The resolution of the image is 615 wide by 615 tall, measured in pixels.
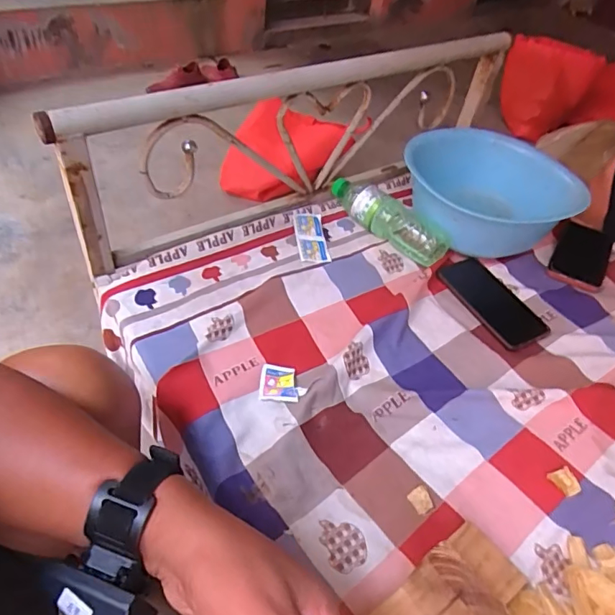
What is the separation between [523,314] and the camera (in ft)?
2.300

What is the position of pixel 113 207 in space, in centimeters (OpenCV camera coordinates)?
(-49.2, -25.4, 125.5)

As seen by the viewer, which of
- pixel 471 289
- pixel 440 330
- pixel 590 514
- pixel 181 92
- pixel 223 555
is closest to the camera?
pixel 223 555

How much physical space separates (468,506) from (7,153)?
1362 mm

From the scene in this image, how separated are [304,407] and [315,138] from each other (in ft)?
3.709

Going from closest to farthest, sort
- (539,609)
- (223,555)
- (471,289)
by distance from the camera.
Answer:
(223,555)
(539,609)
(471,289)

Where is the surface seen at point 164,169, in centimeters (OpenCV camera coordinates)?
(-18.1, -17.4, 62.8)

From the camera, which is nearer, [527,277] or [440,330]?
[440,330]

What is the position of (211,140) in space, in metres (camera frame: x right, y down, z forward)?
(-0.243, -0.421, 1.258)

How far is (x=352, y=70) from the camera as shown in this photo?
71.5 cm

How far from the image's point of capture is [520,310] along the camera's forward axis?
0.705 metres

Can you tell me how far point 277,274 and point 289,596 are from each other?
49.3cm

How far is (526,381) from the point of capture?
0.621 metres

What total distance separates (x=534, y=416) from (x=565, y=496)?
0.099 m

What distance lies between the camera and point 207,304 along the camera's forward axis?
652 mm

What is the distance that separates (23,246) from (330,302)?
2.632 ft

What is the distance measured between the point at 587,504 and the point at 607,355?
0.230 m

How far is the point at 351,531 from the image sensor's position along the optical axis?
47.1 centimetres

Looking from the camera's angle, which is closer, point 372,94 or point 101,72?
point 372,94

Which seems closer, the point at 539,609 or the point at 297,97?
the point at 539,609

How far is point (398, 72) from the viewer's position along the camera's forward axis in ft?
2.540

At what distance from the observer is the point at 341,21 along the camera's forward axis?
2.237 m

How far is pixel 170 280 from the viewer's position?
66.8 cm
